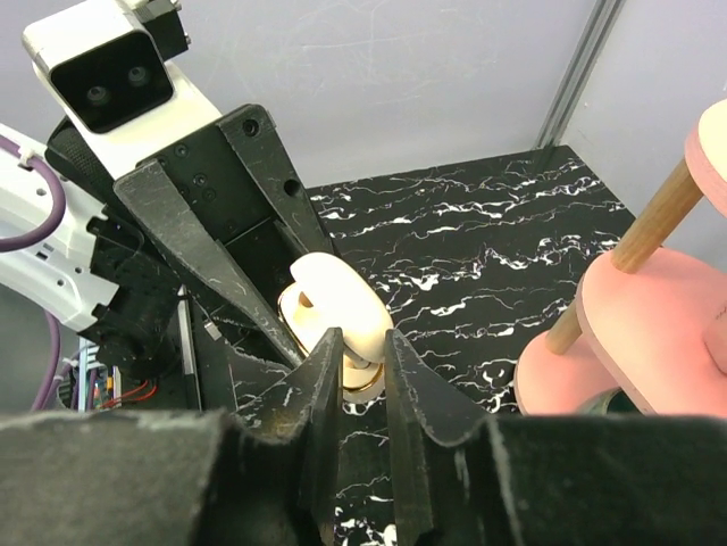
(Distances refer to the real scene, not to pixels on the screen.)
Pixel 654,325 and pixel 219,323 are 14.7 inches apart.
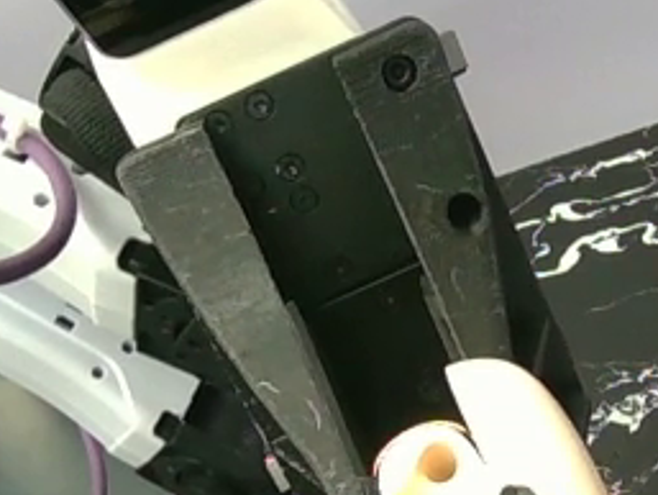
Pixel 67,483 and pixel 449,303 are 21.8 inches apart.
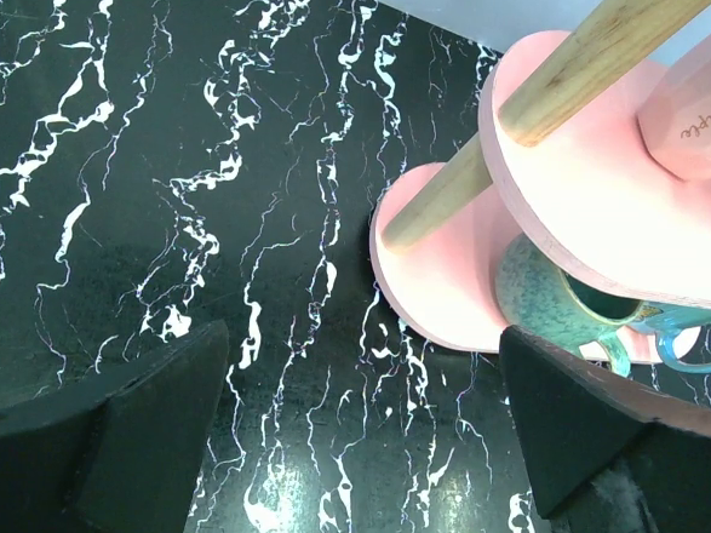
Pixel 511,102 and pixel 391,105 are 10.4 inches apart.
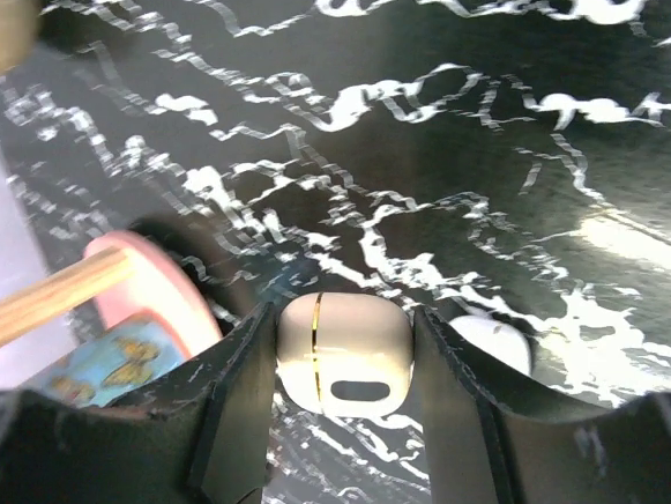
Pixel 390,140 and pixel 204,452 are 7.1 inches apart.
